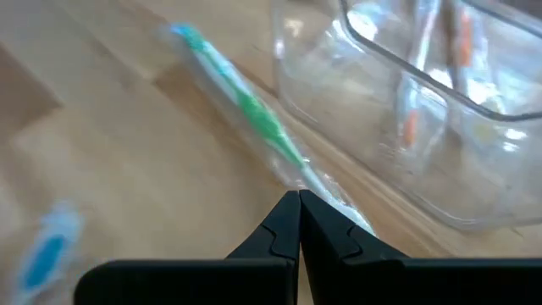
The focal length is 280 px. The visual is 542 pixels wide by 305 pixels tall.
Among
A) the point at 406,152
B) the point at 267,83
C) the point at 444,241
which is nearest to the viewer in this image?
the point at 444,241

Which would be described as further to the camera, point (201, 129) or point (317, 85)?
point (317, 85)

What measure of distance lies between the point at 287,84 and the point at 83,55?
0.441 ft

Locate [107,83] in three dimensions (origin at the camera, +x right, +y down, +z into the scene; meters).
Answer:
(-0.104, -0.042, 0.167)

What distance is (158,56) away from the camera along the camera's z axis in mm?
181

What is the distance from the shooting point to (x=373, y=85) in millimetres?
178

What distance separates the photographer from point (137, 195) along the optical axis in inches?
5.29

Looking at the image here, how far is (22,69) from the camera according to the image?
0.555ft

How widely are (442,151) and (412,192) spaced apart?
34 mm

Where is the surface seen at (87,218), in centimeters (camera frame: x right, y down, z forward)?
(-8.8, 3.1, 12.8)

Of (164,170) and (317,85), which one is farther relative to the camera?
(317,85)

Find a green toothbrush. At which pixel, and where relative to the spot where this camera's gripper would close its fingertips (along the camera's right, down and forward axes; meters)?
[246,107], offset (-0.028, -0.044, 0.046)

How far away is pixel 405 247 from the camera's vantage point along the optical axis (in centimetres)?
12.9

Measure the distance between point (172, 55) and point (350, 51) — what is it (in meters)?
0.122

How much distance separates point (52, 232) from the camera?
12.3 centimetres

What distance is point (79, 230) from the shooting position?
0.125 meters

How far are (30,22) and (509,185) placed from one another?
0.318m

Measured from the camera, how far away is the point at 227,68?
16.9cm
